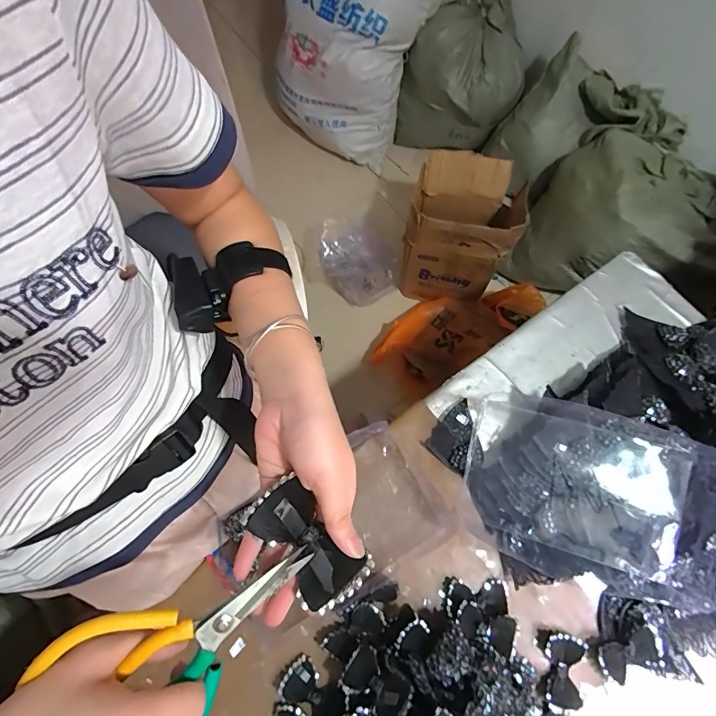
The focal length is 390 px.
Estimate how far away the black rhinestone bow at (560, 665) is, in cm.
54.9
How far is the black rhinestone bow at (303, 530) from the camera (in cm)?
27.7
